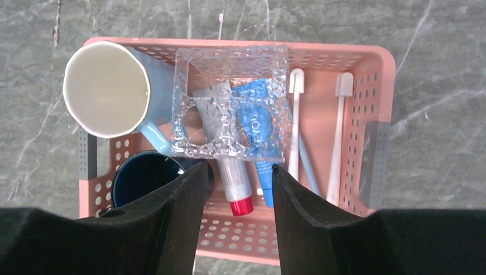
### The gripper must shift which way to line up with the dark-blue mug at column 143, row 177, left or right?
left

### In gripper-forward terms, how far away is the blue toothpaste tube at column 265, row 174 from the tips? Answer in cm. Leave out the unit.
7.1

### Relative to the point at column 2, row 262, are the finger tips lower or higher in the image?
higher

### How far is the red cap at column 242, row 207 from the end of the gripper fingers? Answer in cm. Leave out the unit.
15.7

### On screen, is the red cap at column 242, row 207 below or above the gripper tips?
below

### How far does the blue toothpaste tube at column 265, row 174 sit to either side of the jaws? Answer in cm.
2.6 to the right

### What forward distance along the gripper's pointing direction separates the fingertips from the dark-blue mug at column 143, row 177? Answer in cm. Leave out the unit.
6.5

